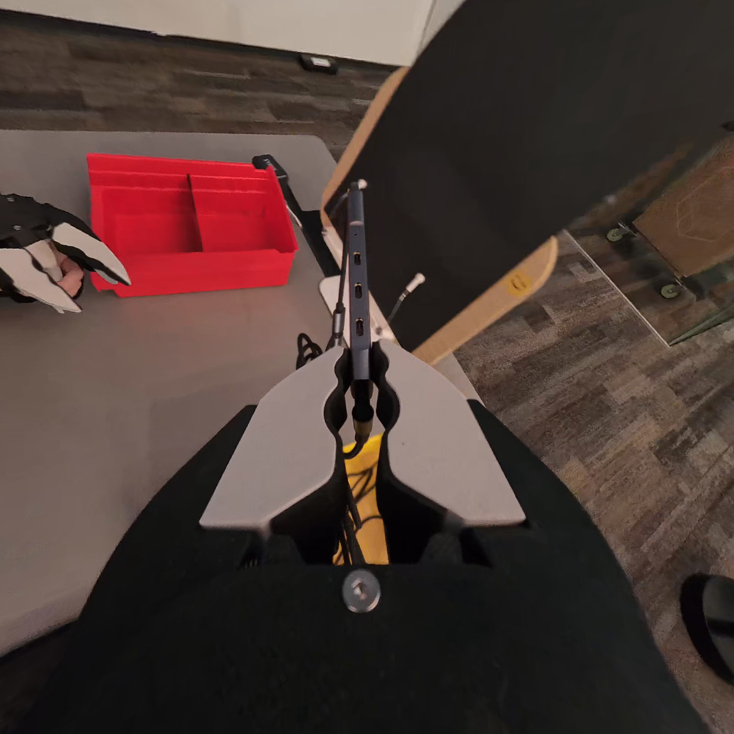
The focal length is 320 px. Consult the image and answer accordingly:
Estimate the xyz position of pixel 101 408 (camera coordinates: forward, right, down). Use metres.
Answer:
(0.432, -0.359, 0.056)

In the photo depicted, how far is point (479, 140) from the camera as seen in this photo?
1.154ft

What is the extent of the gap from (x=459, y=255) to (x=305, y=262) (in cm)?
37.1

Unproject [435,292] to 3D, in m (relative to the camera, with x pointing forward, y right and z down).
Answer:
(0.398, 0.085, -0.094)

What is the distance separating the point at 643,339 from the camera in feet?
6.920

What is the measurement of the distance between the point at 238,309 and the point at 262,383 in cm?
14.6

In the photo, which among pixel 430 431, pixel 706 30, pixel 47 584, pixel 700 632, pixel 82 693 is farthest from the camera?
pixel 700 632

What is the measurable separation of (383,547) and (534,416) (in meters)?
1.356

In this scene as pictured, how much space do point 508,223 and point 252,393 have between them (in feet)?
1.353

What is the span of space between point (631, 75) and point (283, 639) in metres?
0.447

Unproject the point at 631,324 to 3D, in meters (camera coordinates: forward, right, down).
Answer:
(2.150, 1.766, -0.289)

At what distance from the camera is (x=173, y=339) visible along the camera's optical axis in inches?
19.77

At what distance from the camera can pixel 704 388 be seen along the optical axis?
2.049 meters

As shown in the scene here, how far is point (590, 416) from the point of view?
65.45 inches

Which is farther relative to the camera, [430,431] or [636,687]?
[430,431]

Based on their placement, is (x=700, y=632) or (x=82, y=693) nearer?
(x=82, y=693)

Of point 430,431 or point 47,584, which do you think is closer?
point 430,431

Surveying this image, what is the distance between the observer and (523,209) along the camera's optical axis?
1.070 feet

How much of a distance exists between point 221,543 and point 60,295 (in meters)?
0.395

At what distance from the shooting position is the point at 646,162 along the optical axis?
272mm

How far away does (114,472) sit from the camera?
15.96 inches

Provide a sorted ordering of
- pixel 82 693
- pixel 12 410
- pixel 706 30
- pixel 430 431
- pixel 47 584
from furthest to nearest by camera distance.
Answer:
pixel 12 410, pixel 47 584, pixel 706 30, pixel 430 431, pixel 82 693

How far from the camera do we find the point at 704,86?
25.6 centimetres
